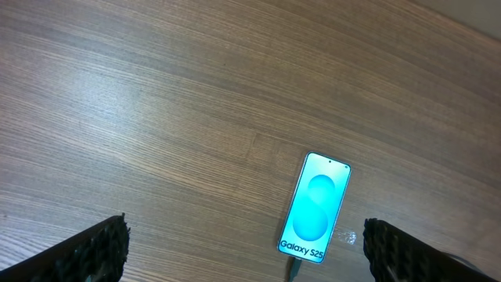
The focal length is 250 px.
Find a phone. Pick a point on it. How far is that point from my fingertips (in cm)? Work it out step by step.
Where the fingertips would meet: at (248, 231), depth ≈ 9.5 cm
Phone: at (324, 176), depth ≈ 36.2 cm
Ahead = object depth - fingertip depth = 36.2 - 9.5 = 26.7 cm
Right of the fingertips ≈ 10.6 cm
Down from the fingertips ≈ 1.6 cm
Distance = √(ahead² + right² + down²) = √(26.7² + 10.6² + 1.6²) = 28.8 cm
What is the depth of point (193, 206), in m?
0.343
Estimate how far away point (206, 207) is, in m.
0.345
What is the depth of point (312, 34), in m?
0.380
